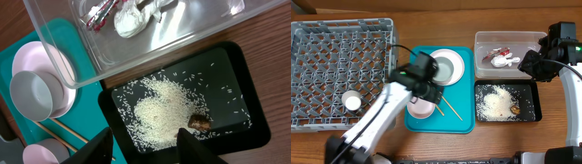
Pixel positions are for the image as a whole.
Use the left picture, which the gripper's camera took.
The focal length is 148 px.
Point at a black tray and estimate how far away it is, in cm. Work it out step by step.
Location: (245, 96)
Edge pixels: (116, 139), (255, 89)
Size in pixels = √((255 − 116)² + (139 − 89)²) = 148 px
Physical size ≈ 27.4 cm
Depth = focal length × physical size / size in pixels = 148 × 27.4 / 148 = 27.4 cm
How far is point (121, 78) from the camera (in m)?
0.321
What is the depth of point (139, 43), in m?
0.293
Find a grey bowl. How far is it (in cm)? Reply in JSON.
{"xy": [31, 95], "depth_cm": 37.3}
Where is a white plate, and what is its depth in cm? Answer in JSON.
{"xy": [43, 56], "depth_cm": 35.5}
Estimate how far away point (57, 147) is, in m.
0.375
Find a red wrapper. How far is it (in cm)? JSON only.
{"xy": [100, 14], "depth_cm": 23.6}
